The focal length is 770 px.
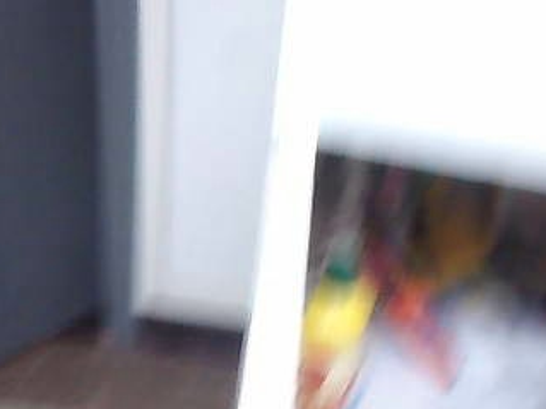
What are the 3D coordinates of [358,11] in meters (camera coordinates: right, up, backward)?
(0.042, 0.095, -0.380)

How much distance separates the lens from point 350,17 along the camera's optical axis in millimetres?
382

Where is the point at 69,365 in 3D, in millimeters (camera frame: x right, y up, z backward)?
(-401, -319, -1571)

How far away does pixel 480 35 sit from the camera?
14.65 inches

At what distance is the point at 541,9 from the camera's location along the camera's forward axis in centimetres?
35.8

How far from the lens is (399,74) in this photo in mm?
393

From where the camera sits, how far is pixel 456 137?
1.332ft

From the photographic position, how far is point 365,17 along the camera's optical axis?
0.380 meters

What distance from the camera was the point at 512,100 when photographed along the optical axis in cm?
38.8

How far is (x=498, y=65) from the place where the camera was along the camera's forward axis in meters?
0.379

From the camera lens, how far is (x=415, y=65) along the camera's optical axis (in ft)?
1.274

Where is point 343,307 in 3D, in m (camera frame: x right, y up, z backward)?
(0.057, -0.083, -0.622)
